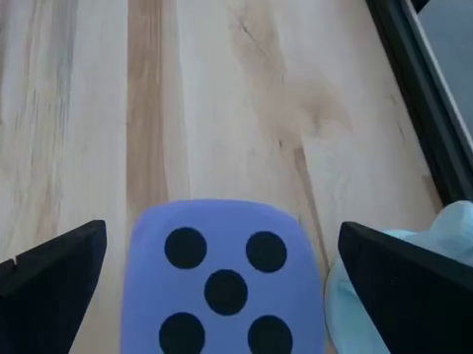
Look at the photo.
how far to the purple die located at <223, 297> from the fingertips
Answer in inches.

1.2

